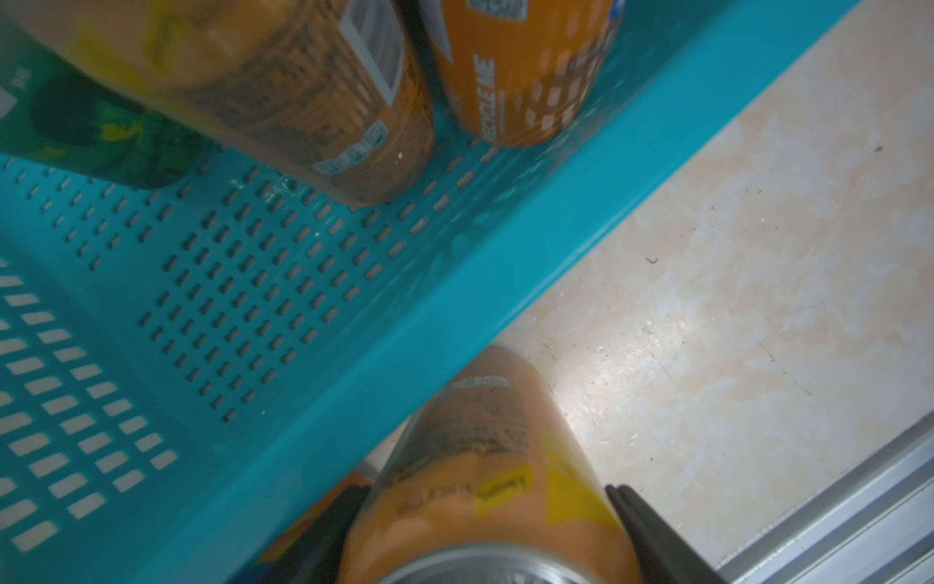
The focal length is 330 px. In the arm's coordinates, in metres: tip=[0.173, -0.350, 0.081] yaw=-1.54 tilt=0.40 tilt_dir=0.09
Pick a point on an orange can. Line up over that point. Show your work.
Orange can: at (480, 419)
Where the gripper would land: (480, 405)
Error right in the picture ≈ 0.002 m
Error up in the picture ≈ 0.027 m (measured in the arm's xy plane; from this camera angle, the point appears below the landing spot)
Picture right, in the arm's axes = (cos(yaw), sin(yaw)) = (cos(-1.54), sin(-1.54)) = (0.031, -1.000)
Picture up, in the arm's axes = (-sin(yaw), cos(yaw)) = (1.000, 0.031)
Move = error right * picture right + error up * picture up = 0.002 * (0.031, -1.000) + 0.027 * (1.000, 0.031) = (0.027, -0.001) m
Goal = tip + move = (0.173, -0.350) + (0.027, -0.001) = (0.200, -0.351) m
Length of the move = sqrt(0.027^2 + (-0.001)^2) = 0.027 m
Lined up already (within 0.02 m)? 0.027 >= 0.02, so no
